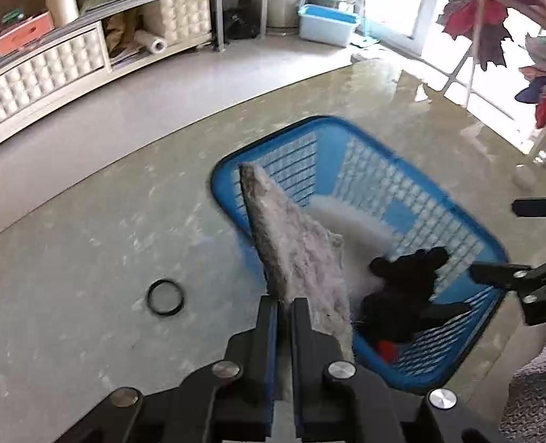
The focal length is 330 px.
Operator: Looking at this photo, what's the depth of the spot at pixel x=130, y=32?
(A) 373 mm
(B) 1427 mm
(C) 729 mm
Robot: B
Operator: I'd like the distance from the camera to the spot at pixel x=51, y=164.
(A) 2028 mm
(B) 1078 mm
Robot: B
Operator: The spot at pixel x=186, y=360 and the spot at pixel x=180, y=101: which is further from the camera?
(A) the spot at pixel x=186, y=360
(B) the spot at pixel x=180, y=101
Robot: B
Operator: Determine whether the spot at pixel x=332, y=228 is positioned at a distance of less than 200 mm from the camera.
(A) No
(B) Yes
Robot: A
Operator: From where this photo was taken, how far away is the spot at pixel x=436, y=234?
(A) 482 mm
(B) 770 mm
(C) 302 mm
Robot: C
